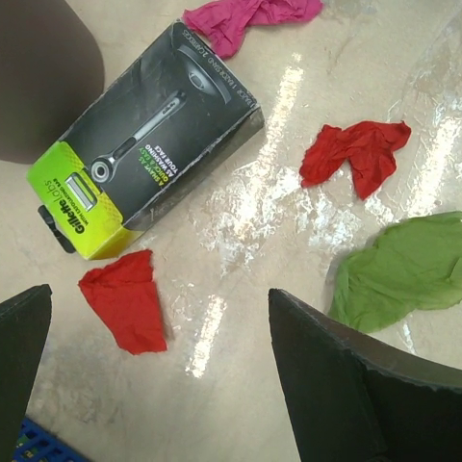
| the red scrap at pixel (119, 291) left/right of gripper | left |
| the green scrap at pixel (419, 267) distance from fingertips (cm) | 22.9 |
| the black-and-lime box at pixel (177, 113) forward separation from the fingertips along the gripper's axis (cm) | 17.9 |
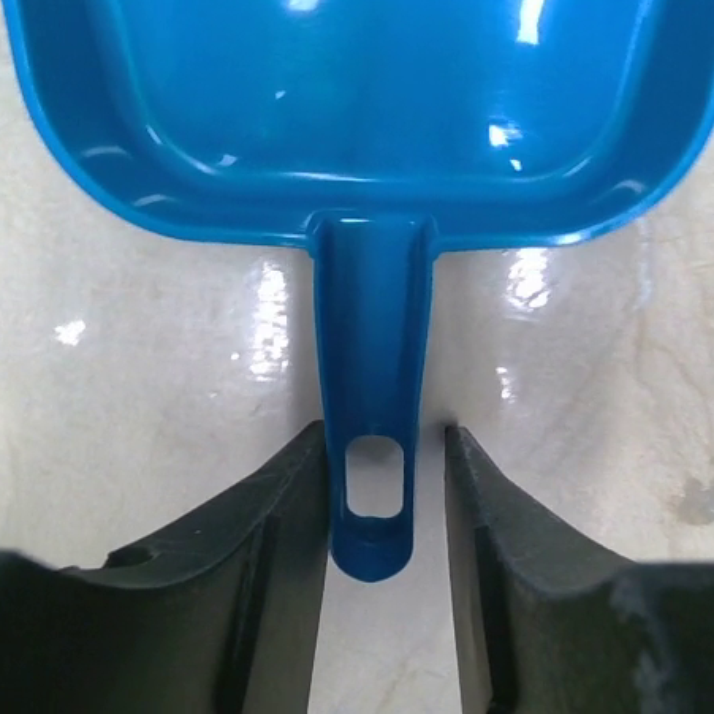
| the dustpan handle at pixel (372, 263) distance from fingertips (cm) | 4.8 |
| the blue plastic dustpan forward separation from the fingertips along the gripper's axis (cm) | 3.4 |
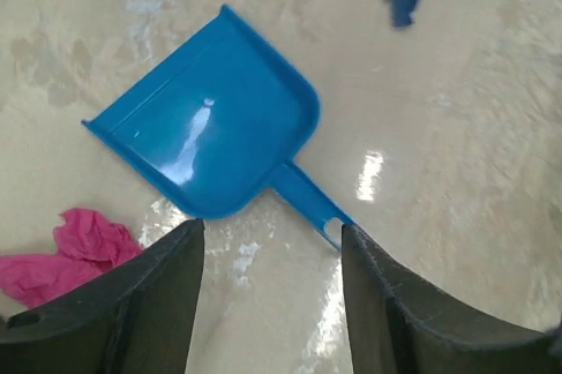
| the handle distance from fingertips (cm) | 13.3 |
| the blue plastic dustpan forward separation from the fingertips along the gripper's axis (cm) | 13.8 |
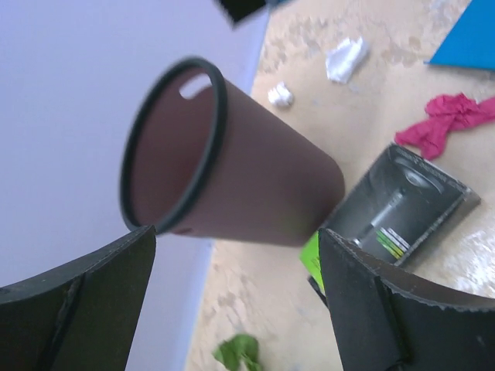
| the black-and-lime box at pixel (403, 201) distance from fingertips (cm) | 23.7 |
